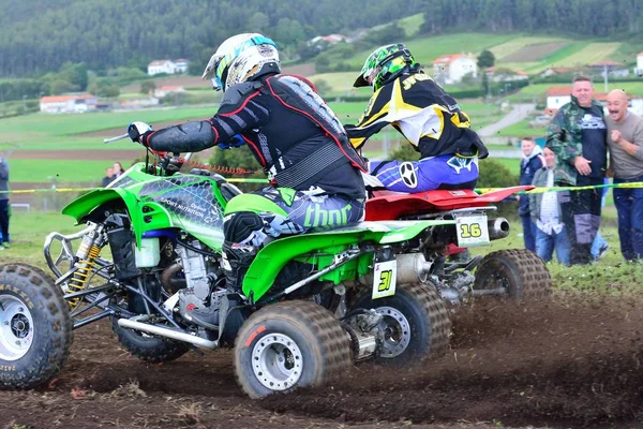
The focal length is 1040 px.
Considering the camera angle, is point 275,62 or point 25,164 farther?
point 25,164

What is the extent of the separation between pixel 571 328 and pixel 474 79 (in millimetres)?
16986

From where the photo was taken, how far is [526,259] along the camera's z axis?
8219 millimetres

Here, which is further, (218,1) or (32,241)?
(218,1)

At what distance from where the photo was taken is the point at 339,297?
7.00 meters

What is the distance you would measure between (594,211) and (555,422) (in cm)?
705

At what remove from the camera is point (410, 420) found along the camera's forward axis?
5719 millimetres

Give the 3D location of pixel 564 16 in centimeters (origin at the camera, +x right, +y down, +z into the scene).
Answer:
(611, -498, 2619)

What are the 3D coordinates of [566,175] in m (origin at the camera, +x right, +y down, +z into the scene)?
(2.86, -0.46, 12.16)

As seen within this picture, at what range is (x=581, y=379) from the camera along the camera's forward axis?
20.0 feet

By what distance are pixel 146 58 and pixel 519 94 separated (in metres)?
29.7

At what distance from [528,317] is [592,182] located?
195 inches

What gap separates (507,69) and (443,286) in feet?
66.8

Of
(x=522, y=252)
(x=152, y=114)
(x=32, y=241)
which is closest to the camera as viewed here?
(x=522, y=252)

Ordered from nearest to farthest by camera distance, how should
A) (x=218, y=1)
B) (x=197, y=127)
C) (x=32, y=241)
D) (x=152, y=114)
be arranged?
(x=197, y=127), (x=32, y=241), (x=152, y=114), (x=218, y=1)

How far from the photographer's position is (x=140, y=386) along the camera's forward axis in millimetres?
6934

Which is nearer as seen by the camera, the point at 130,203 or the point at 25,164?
the point at 130,203

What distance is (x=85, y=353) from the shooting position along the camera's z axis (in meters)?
8.29

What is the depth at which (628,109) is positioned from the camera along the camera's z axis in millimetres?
12109

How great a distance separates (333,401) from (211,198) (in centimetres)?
172

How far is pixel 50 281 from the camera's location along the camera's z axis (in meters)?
6.91

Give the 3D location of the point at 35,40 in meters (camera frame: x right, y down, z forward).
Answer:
(-13.94, -8.50, 50.78)

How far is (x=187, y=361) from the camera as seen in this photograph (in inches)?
314
